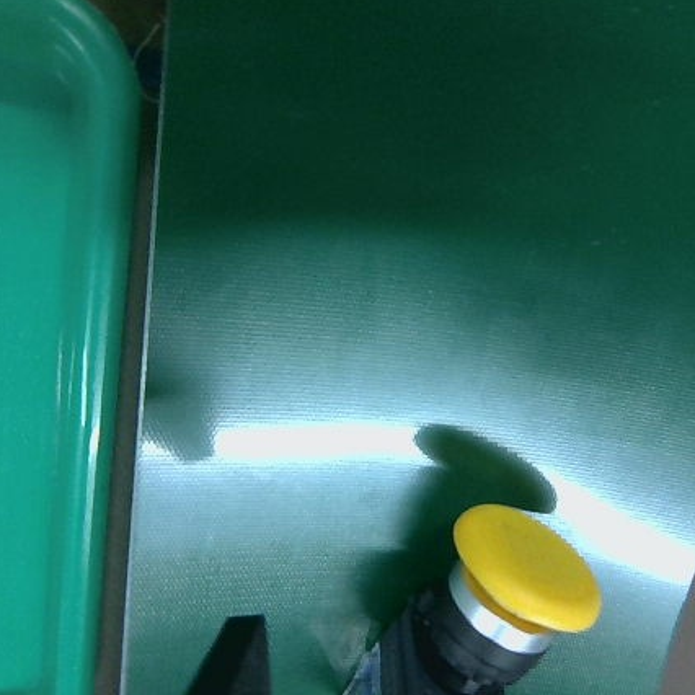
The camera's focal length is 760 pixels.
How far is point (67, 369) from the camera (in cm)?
22.4
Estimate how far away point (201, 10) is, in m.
0.147
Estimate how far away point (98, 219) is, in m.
0.198
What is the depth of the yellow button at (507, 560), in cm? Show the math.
Actual size ≈ 3.6 cm
Edges: (454, 528), (597, 616)
Size in pixels = √((597 − 454)² + (616 − 528)²) = 168 px
Depth = focal length × actual size / size in pixels = 760 × 3.6 / 168 = 16.3 cm
